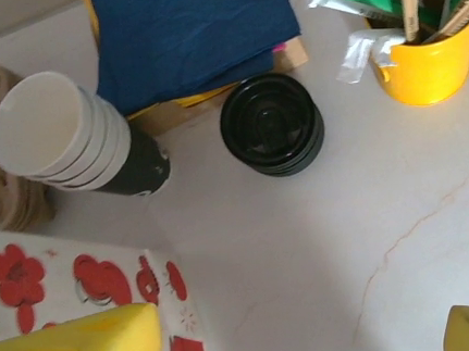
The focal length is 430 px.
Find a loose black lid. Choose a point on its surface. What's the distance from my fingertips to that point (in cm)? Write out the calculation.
Where the fingertips would meet: pixel (303, 325), depth ≈ 9.4 cm
Loose black lid: pixel (272, 123), depth ≈ 40.3 cm
Forward = object depth − fingertip depth = 40.3 − 9.4 = 30.9 cm
Right of the fingertips ≈ -2.4 cm
Down from the fingertips ≈ -8.0 cm
Distance = √(forward² + right² + down²) = √(30.9² + (-2.4)² + (-8.0)²) = 32.0 cm
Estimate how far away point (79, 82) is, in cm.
54.7
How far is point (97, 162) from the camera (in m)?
0.355
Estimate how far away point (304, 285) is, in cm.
40.7
